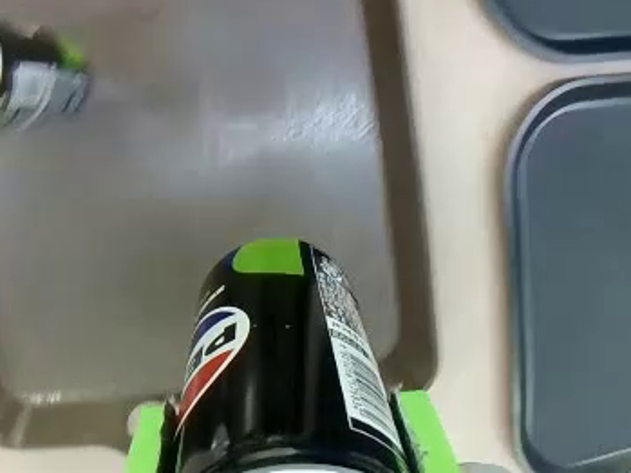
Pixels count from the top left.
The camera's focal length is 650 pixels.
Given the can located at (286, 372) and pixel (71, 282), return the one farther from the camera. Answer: pixel (71, 282)
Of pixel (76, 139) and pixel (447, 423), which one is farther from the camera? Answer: pixel (447, 423)
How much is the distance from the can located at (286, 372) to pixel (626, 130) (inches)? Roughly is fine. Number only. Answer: 13
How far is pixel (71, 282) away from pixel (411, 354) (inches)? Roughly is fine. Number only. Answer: 8
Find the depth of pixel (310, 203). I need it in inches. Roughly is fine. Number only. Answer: 14
